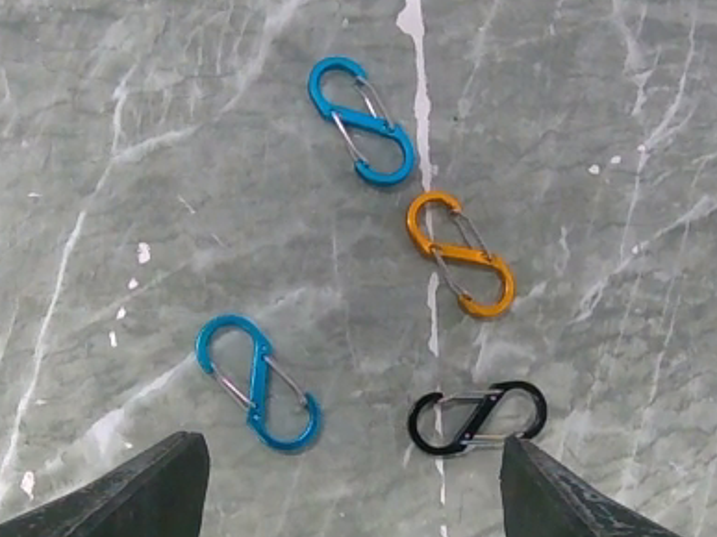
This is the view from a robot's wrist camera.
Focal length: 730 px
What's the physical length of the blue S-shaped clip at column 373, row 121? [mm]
Somewhere around 53 mm.

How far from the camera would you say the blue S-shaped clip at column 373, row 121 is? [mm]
I'd say 261 mm.

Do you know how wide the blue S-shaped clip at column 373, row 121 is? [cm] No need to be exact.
Approximately 2 cm.

